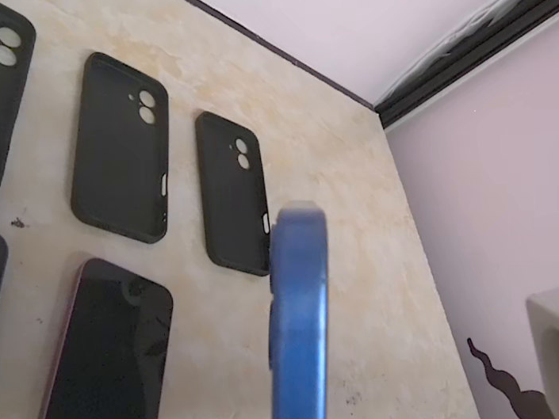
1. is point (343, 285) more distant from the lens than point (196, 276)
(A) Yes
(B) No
(A) Yes
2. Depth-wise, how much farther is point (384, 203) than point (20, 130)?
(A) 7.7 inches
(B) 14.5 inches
(B) 14.5 inches
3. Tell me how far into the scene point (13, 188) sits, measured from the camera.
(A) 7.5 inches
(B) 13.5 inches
(B) 13.5 inches
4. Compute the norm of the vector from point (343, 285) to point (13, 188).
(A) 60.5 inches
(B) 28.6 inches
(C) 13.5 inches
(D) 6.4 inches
(C) 13.5 inches
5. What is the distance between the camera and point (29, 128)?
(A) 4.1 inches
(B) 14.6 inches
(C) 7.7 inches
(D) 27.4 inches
(B) 14.6 inches
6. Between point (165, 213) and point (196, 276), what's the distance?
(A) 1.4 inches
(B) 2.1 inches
(B) 2.1 inches
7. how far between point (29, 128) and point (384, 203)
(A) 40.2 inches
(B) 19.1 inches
(B) 19.1 inches
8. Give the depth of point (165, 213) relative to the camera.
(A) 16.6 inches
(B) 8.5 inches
(A) 16.6 inches
